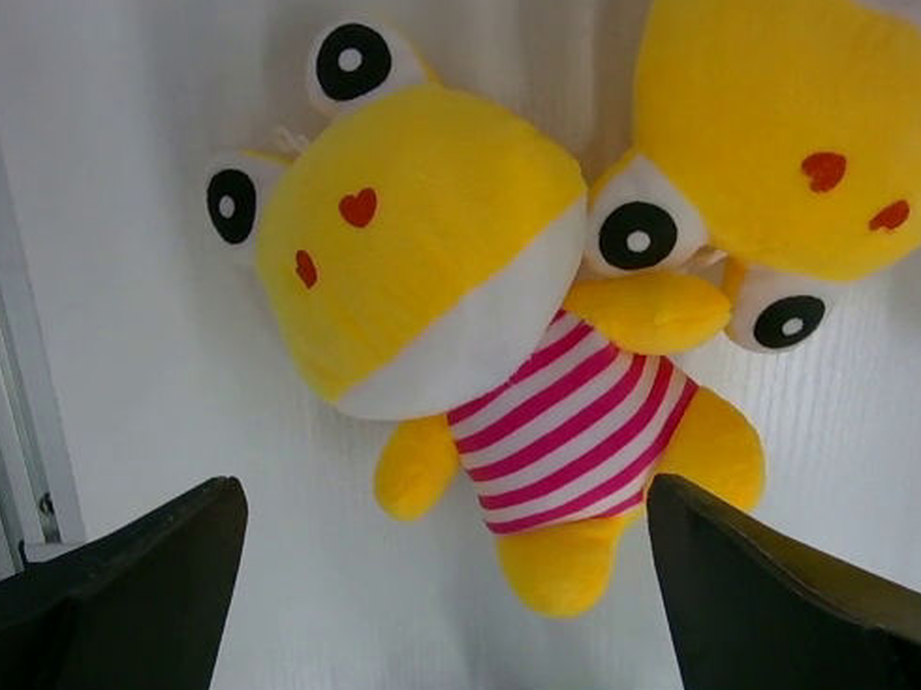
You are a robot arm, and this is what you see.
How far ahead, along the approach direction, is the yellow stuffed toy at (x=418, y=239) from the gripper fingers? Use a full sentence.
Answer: The remaining forward travel before the fingers are even with the yellow stuffed toy at (x=418, y=239) is 81 millimeters.
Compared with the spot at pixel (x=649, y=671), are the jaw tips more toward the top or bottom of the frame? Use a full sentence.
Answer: The jaw tips are nearer the top of the frame than the spot at pixel (x=649, y=671).
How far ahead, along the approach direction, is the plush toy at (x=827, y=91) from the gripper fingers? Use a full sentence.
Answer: The remaining forward travel before the fingers are even with the plush toy at (x=827, y=91) is 99 millimeters.
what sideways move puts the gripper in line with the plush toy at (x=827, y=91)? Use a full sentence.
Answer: The TCP must translate sideways to align with the plush toy at (x=827, y=91), by 97 millimeters to the right.
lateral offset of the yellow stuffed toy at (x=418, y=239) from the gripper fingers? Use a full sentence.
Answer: To be in line with the yellow stuffed toy at (x=418, y=239), the fingertips should slide 7 millimeters to the left.
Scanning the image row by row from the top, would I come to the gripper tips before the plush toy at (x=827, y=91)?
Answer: No.
